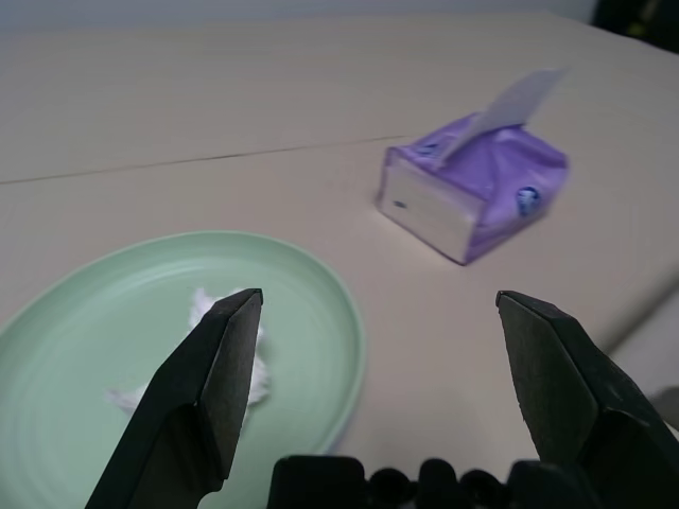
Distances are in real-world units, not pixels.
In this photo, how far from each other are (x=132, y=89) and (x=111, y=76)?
0.07m

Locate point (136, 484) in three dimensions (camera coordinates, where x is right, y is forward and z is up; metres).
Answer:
(-0.030, 0.060, -0.034)

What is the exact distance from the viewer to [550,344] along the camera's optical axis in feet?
0.30

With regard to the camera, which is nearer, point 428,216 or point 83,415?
point 83,415

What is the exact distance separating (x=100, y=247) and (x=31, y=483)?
0.18 meters

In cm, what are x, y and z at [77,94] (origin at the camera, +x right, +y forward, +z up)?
(-34.4, 54.2, 20.7)

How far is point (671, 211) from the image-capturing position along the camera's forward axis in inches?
14.29

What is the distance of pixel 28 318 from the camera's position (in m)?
0.22

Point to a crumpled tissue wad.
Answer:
[258, 384]

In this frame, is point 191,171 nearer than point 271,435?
No

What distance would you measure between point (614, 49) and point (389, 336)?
80.6 centimetres

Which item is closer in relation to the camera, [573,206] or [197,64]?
[573,206]

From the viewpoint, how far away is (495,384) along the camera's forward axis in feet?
0.76

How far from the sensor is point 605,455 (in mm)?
73

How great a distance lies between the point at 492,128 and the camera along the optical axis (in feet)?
0.99

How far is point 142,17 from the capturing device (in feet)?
2.90

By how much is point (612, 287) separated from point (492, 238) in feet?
0.30

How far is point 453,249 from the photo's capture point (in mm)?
302
